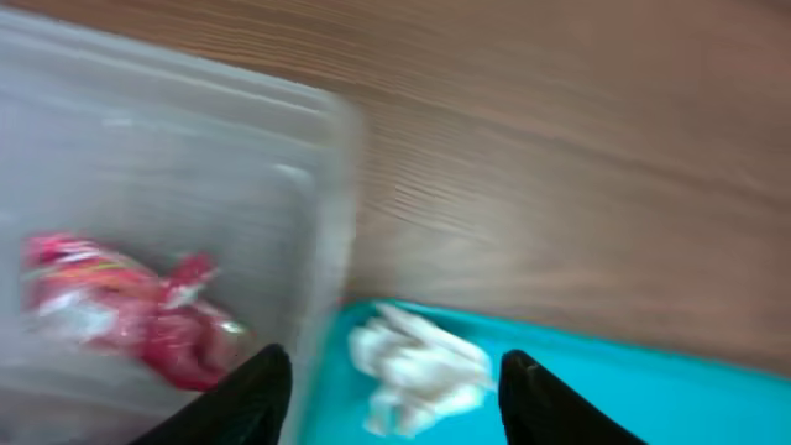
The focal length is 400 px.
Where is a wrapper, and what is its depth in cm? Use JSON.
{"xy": [124, 308], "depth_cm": 24.2}
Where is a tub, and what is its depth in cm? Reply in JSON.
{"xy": [324, 211], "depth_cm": 28.0}
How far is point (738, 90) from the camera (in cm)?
32.2
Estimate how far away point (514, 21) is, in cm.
31.1
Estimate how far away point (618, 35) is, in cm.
31.8
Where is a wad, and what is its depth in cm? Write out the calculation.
Location: (414, 370)
Edges: (370, 375), (485, 353)
Apparent span = √((485 − 370)² + (375 − 353)²) = 117 px
Real span ≈ 7.1 cm
Distance = focal length × real span ÷ apparent span = 400 × 7.1 ÷ 117 = 24.3 cm
